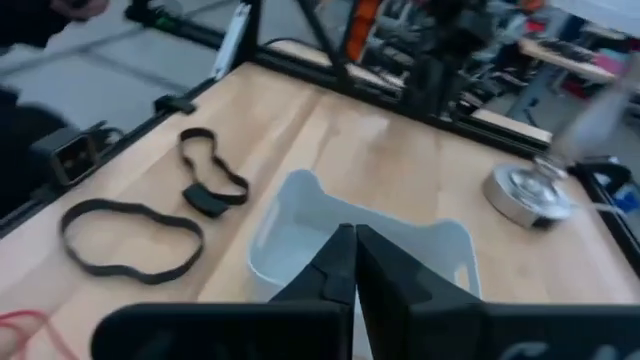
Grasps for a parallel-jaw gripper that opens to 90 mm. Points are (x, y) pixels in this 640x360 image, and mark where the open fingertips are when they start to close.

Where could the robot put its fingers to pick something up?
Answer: [[180, 204], [235, 169]]

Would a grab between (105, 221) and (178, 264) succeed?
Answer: No

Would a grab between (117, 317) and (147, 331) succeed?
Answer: No

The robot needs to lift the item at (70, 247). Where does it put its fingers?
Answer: [[114, 283], [161, 209]]

